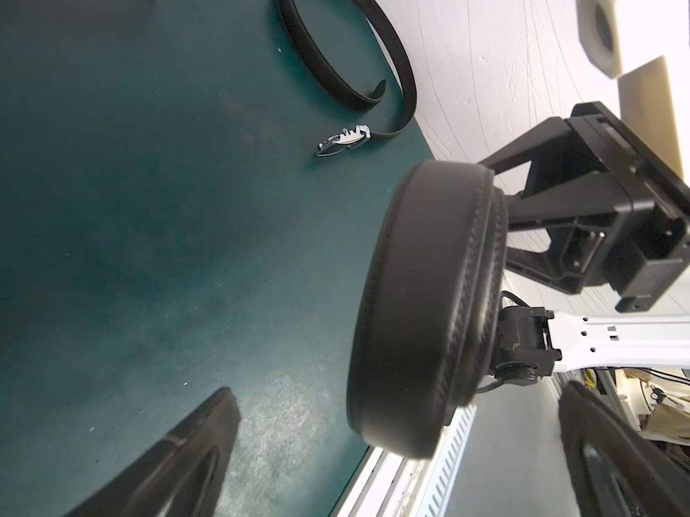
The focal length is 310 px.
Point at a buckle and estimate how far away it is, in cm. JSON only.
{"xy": [353, 138], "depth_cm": 40.4}
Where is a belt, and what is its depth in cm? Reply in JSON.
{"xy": [353, 100], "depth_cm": 45.6}
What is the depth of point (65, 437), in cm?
17.6
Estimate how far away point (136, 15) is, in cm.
27.5
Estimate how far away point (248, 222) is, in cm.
29.6
